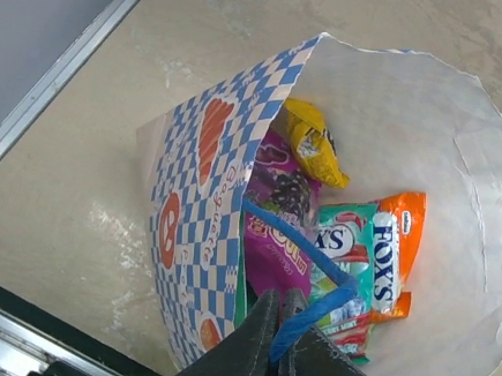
For the glossy purple packet at <281, 188> to get to the orange packet at <401, 213>, it must be dragged across the image to the right.
In this photo, the way the paper bag at <416, 125> must go, left or right, to reach the yellow packet at <311, 142> is left.
Toward the yellow packet at <311, 142>, the green packet at <344, 233> must move in the image in this vertical direction: up.
For the orange packet at <401, 213> versus the paper bag at <416, 125> in the camera frame, the vertical direction is down.
For it to be horizontally centred in the picture, the green packet at <344, 233> would have to travel to the left.
